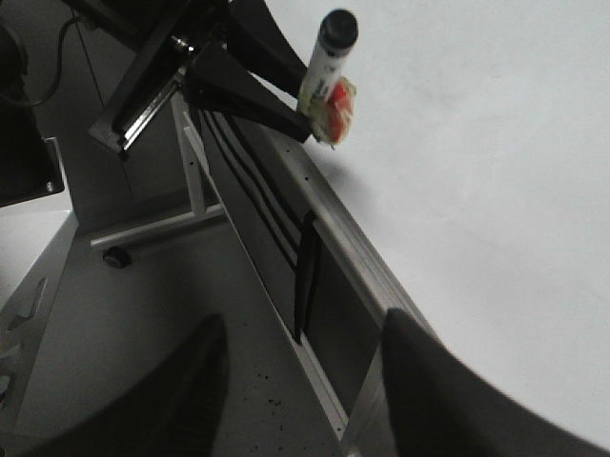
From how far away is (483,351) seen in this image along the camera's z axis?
0.804 ft

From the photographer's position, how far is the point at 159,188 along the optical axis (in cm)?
123.3

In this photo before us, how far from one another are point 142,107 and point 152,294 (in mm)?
1172

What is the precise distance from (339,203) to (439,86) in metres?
0.098

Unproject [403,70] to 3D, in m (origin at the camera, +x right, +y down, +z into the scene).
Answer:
(0.063, -0.098, 0.311)

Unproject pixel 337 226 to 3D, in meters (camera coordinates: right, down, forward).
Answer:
(0.020, 0.005, 0.312)

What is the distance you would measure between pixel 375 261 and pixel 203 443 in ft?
0.779

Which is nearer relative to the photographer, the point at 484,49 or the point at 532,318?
the point at 532,318

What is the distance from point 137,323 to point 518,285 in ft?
3.967

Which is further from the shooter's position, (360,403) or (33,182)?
(33,182)

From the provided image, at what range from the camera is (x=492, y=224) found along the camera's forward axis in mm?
254

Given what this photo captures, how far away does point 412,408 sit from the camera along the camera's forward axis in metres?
0.100

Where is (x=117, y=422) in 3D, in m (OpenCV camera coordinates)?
(-0.032, 0.034, 0.078)

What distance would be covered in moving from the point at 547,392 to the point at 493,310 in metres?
0.044

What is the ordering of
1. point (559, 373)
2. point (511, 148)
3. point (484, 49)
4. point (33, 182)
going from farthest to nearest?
1. point (33, 182)
2. point (484, 49)
3. point (511, 148)
4. point (559, 373)

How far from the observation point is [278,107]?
0.788 ft

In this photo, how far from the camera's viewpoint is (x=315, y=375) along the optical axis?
0.333 feet

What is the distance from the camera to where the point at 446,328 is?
0.261 m

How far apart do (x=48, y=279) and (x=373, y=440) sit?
1.582 feet

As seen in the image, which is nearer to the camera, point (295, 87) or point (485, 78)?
point (295, 87)

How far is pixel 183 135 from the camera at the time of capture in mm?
1064

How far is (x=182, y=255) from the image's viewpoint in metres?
1.375

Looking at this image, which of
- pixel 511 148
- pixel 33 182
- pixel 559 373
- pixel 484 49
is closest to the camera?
pixel 559 373
